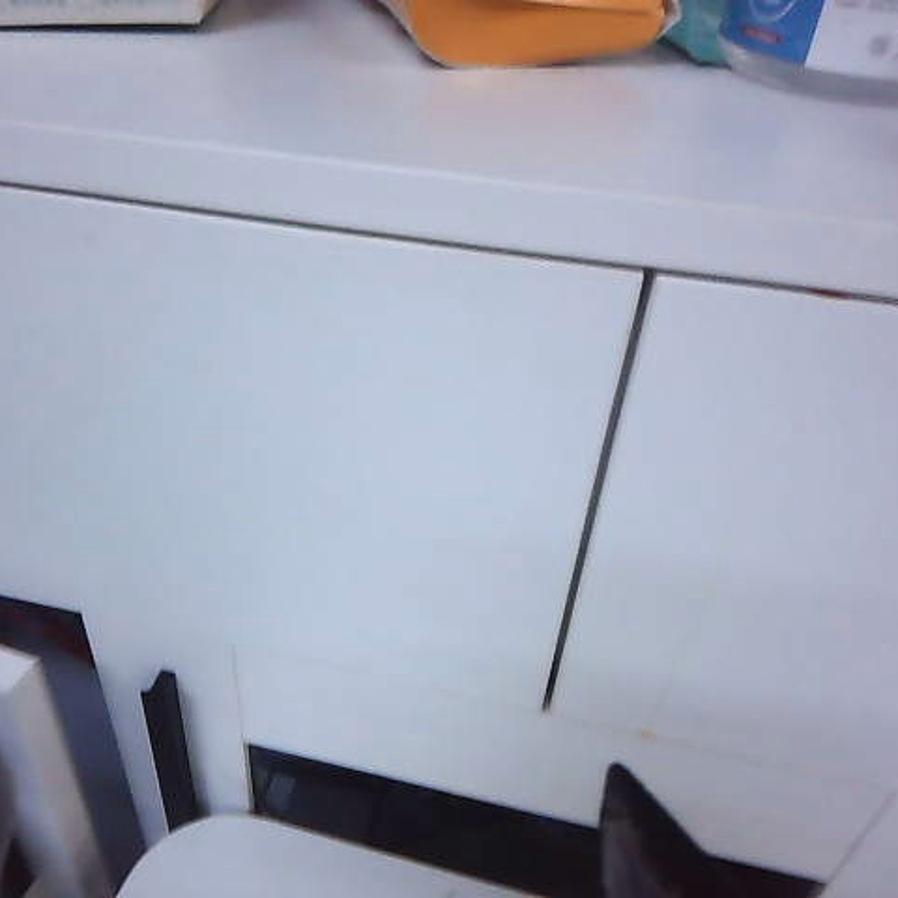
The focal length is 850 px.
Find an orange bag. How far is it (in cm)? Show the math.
Location: (457, 32)
Edges: (410, 32), (659, 32)
Span in the image = 659 - 410 = 249 px
True span ≈ 8.4 cm
Distance from the camera = focal length · true span / span in the image = 850 · 8.4 / 249 = 28.7 cm
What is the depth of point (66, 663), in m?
0.390
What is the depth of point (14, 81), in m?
0.262
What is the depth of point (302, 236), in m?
0.232
